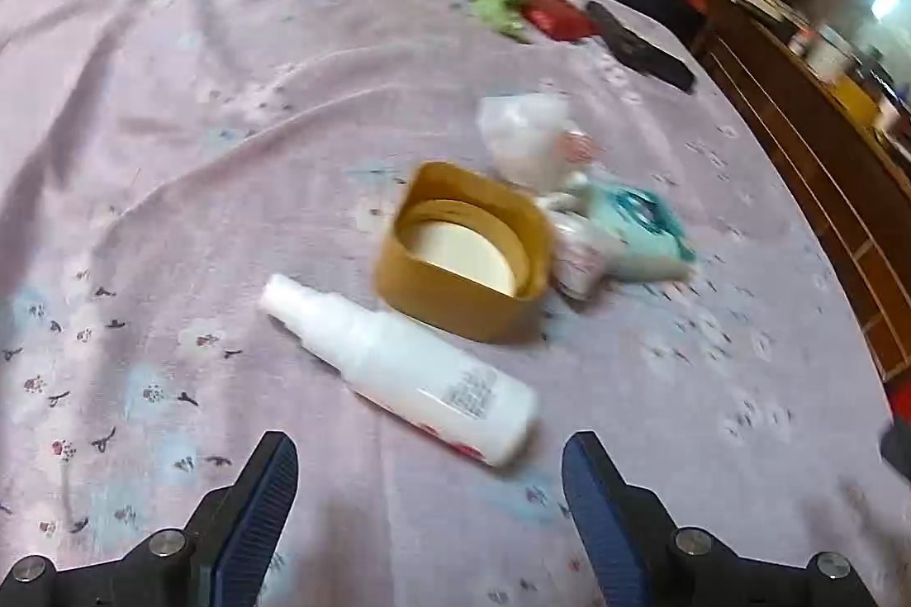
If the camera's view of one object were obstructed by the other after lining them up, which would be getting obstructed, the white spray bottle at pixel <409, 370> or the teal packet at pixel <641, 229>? The teal packet
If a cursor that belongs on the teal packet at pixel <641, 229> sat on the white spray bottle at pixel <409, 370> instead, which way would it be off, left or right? Left
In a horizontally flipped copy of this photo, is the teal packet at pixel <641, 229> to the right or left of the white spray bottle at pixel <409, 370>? Left
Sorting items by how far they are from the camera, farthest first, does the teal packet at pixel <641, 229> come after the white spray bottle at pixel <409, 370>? No
